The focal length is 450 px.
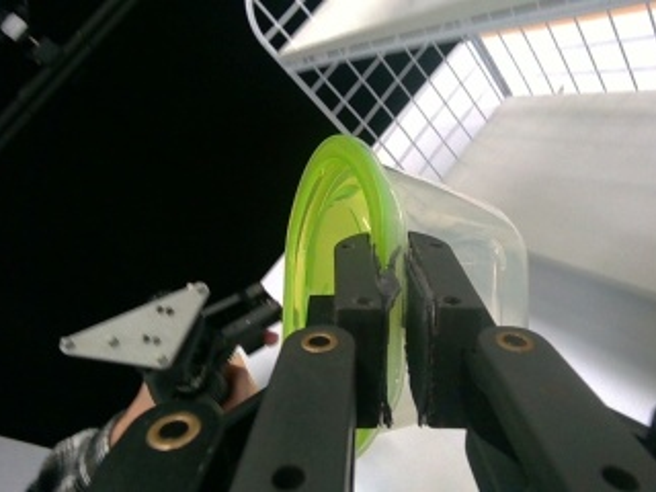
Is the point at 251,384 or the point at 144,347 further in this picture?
the point at 251,384

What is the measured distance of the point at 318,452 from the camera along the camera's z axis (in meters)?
0.050

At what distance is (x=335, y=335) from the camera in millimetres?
74

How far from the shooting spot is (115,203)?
1.053 meters

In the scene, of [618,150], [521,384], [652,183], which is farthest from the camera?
[618,150]

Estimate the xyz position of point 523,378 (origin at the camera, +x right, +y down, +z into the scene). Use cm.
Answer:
(2.7, 1.8, 6.0)

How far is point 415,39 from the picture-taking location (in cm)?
19.7

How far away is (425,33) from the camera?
19.0 cm

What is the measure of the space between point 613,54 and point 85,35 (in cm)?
96.7

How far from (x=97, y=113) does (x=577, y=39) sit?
36.83 inches

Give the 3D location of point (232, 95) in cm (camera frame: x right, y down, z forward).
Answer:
(-22.7, -36.2, 108.0)

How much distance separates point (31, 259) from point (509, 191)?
1.042m

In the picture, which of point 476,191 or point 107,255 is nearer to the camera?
point 476,191

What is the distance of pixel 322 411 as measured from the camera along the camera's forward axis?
0.057m

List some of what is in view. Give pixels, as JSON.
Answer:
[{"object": "bowl", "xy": [326, 220]}]

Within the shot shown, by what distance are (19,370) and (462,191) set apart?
1.140 metres

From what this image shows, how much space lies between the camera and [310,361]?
2.65 inches

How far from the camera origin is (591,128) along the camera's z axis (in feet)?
1.086
